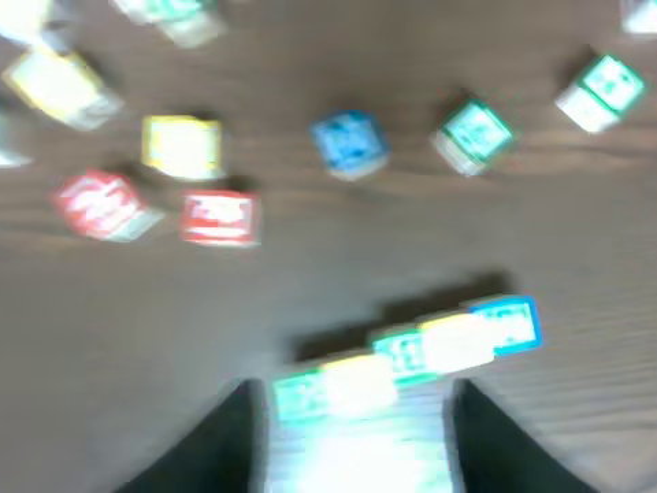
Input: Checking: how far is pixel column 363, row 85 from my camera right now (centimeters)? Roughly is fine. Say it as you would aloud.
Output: Thirty centimetres.
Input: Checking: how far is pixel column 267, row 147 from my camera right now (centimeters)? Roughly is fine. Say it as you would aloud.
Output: Thirty centimetres.
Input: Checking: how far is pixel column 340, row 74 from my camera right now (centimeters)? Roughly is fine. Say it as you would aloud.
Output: Thirty centimetres.
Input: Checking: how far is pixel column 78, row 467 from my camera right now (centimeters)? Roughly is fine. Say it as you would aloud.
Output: Twenty-nine centimetres.
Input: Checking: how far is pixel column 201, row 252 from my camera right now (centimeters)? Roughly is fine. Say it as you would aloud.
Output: Thirty centimetres.
